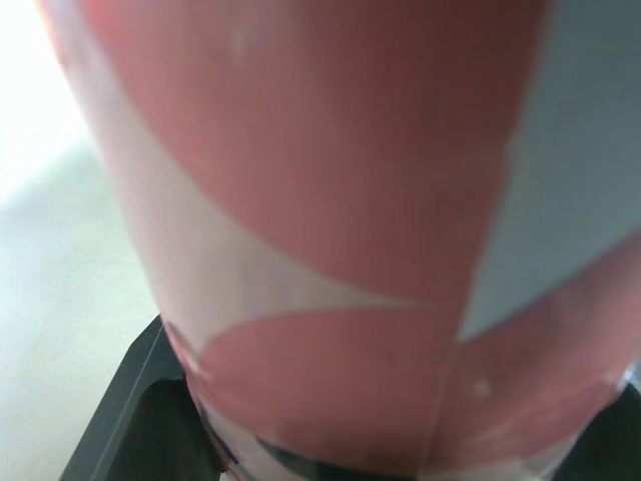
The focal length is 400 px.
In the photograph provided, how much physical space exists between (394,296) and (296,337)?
0.02m

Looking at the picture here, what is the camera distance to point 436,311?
0.216 feet

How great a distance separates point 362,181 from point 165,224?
0.05m

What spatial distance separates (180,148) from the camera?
7.1 centimetres

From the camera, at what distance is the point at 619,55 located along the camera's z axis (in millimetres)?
57

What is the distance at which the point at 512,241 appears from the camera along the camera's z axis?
7.0 centimetres

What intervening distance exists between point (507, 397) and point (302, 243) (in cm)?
4.0

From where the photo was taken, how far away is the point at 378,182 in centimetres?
5.9

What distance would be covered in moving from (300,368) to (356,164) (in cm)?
3.3

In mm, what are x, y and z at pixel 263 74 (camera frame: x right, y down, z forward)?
(-8, -24, 57)

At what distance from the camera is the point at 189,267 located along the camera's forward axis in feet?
0.26

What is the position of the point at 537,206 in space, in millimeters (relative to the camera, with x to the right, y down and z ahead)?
(38, -6, 69)

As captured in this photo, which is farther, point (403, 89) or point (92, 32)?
point (92, 32)

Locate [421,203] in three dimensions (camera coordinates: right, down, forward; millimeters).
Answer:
(15, -6, 61)

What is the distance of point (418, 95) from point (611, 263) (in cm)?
6.5

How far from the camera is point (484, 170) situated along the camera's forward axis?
6.1cm

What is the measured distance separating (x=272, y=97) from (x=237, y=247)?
0.03m

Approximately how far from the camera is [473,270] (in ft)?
0.22

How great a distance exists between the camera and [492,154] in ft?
0.20

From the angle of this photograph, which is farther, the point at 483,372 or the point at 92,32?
the point at 92,32
